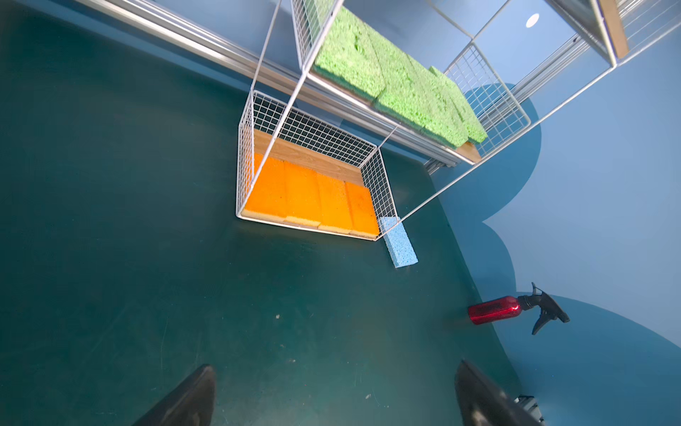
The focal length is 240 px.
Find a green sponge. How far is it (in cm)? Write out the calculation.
Position in the image: (476, 130)
Edges: (441, 72), (481, 141)
Span in pixels = sqrt((481 - 441)**2 + (141 - 72)**2) = 80 px
Actual span ~ 11.4 cm
Depth = focal length * actual span / span in pixels = 240 * 11.4 / 80 = 34.2 cm
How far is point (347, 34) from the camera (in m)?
0.21
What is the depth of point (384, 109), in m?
0.23
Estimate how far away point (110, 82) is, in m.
0.35
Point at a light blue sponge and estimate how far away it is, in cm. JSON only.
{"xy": [400, 249], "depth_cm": 54.9}
